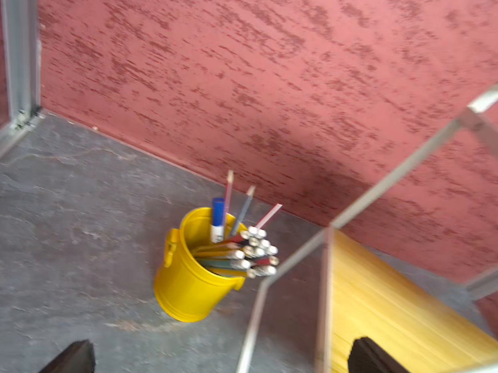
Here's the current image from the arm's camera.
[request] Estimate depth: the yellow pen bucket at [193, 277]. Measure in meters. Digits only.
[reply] 0.295
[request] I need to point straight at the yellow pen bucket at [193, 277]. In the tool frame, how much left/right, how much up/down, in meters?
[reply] 0.030 left, then 0.116 down
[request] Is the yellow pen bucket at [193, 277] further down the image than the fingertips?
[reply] no
